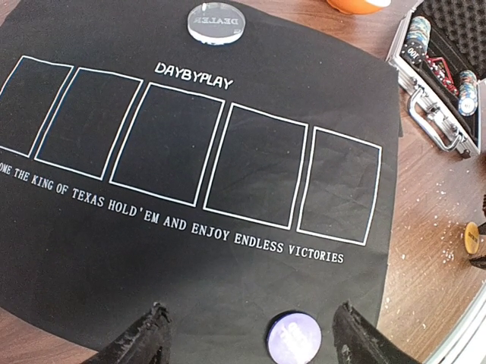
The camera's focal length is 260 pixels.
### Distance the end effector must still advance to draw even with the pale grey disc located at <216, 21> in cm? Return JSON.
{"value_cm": 21.3}

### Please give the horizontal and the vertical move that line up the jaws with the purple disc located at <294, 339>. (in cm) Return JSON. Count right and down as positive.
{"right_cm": 3.3, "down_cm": 9.6}

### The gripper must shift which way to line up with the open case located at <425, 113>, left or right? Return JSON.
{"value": "right"}

